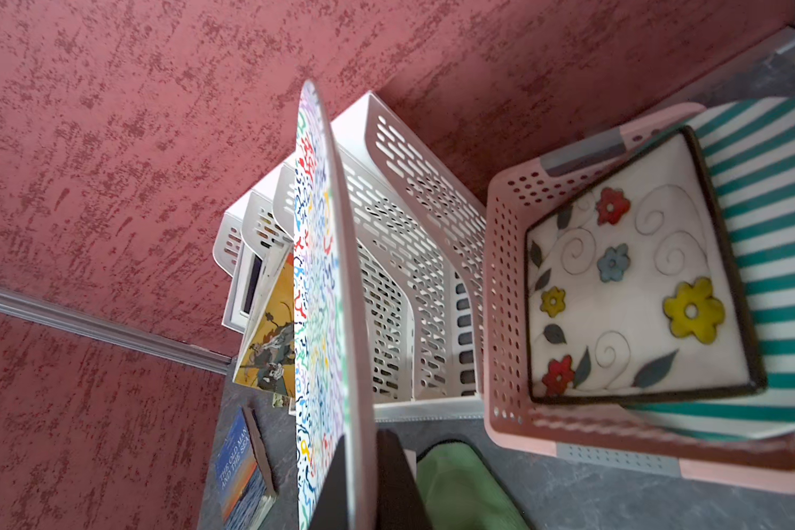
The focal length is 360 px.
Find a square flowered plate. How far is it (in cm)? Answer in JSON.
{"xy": [639, 321], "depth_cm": 31.2}
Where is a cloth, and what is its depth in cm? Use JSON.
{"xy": [475, 517], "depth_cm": 37.3}
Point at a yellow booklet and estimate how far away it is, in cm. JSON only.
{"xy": [265, 364], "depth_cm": 44.8}
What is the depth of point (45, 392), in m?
0.732
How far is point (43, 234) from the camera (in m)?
0.611
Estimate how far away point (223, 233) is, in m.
0.569
